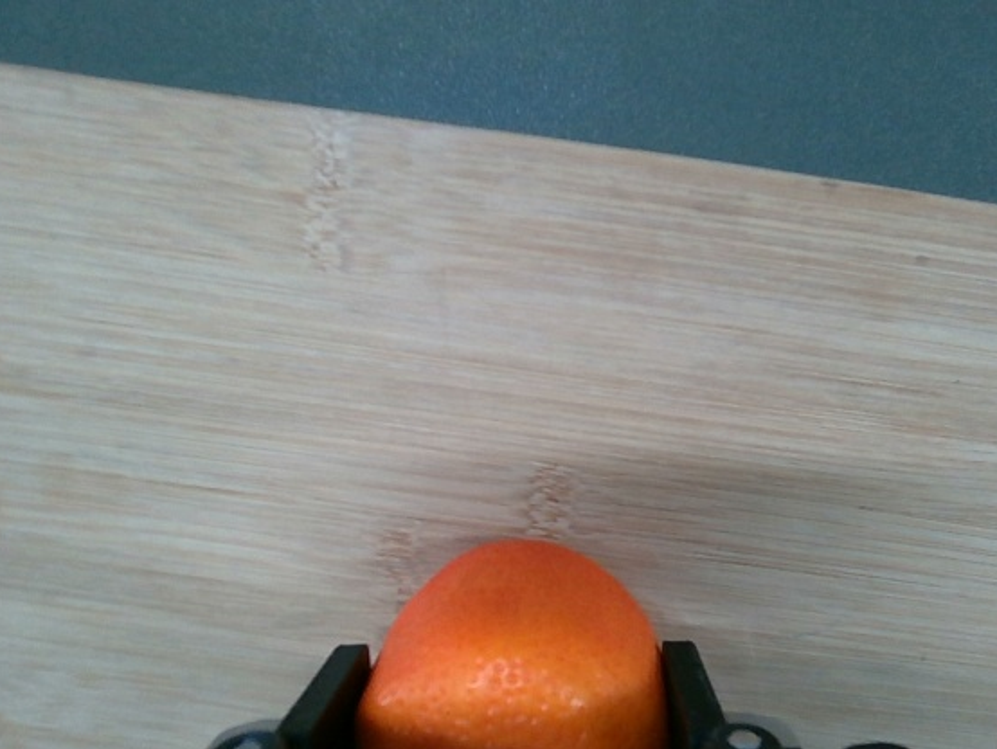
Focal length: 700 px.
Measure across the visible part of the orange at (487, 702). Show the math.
Real size ≈ 5.8 cm
Edge pixels: (362, 702), (663, 702)
Size in the image = 663 - 362 = 301 px
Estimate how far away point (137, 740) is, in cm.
18.9
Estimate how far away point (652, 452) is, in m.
0.167
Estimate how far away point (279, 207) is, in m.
0.159
